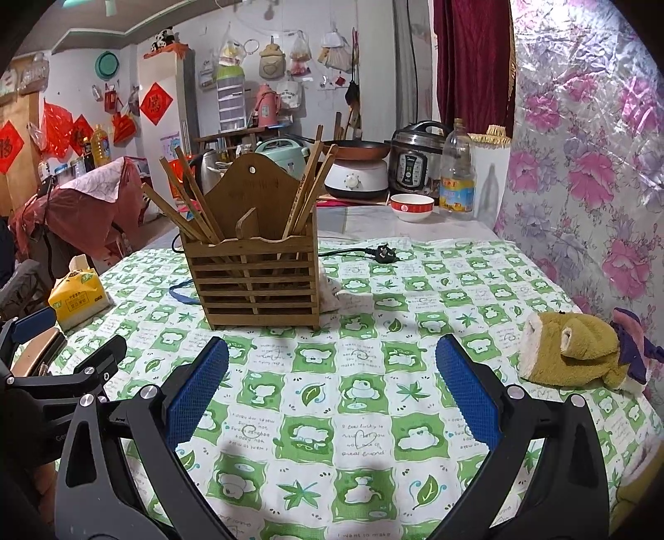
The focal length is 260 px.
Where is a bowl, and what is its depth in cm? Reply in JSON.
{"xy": [412, 207], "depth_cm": 61.1}
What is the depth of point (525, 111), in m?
0.380
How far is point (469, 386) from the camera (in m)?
0.074
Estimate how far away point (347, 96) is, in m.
1.911
